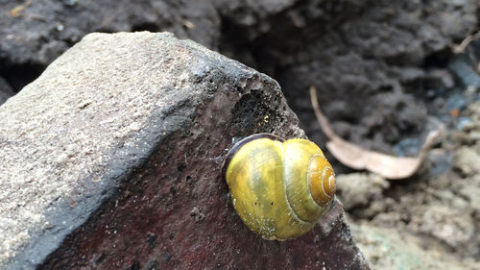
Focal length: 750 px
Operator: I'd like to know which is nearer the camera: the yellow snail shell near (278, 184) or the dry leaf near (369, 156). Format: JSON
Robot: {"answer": "yellow snail shell"}
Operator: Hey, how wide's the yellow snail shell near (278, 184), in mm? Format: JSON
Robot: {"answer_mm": 20}
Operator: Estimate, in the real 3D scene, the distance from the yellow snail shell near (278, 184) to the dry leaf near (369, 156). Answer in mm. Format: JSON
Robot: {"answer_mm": 86}
